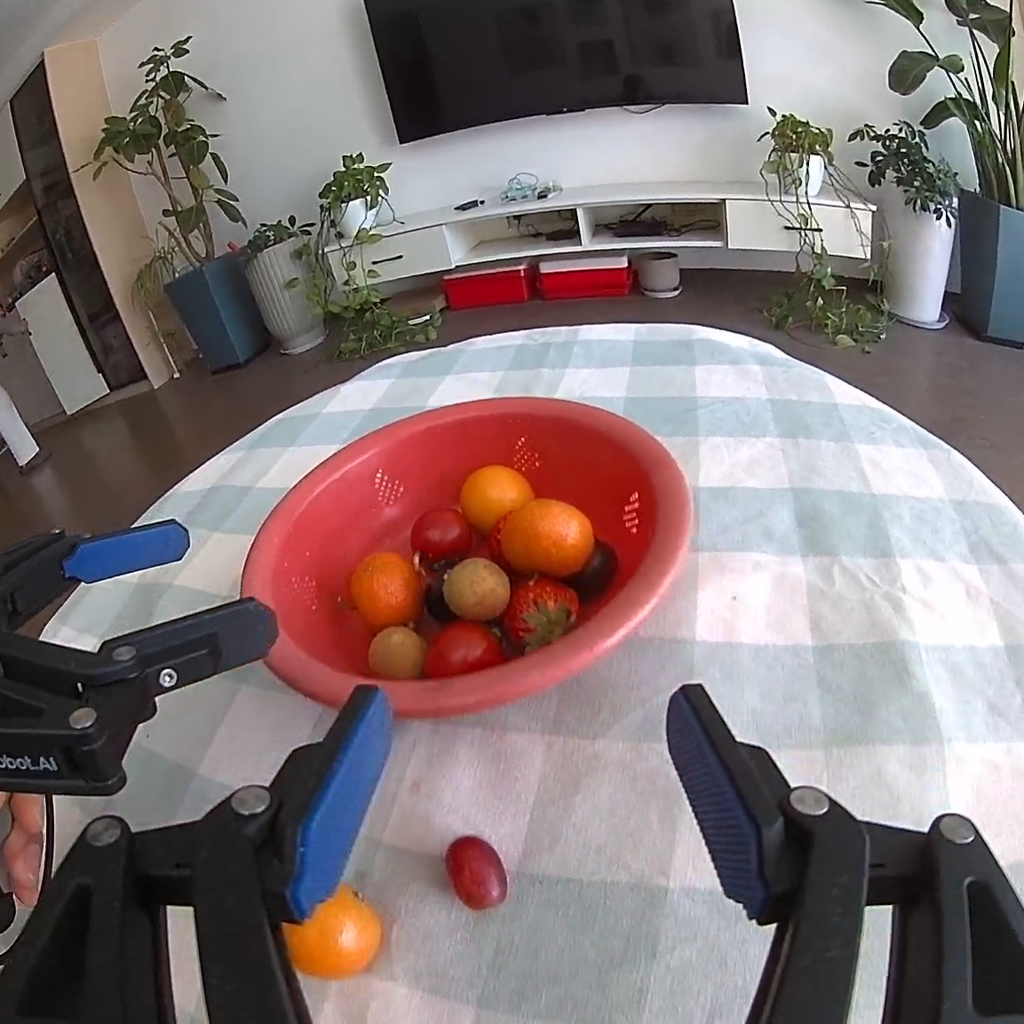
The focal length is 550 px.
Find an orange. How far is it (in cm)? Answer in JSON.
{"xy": [547, 537], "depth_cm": 21.5}
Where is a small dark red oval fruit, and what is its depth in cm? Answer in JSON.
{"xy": [472, 866], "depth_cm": 16.0}
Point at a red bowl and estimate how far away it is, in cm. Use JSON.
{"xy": [591, 457], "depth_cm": 27.2}
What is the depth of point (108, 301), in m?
2.132
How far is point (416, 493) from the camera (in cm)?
30.4
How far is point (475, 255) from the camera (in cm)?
186.0
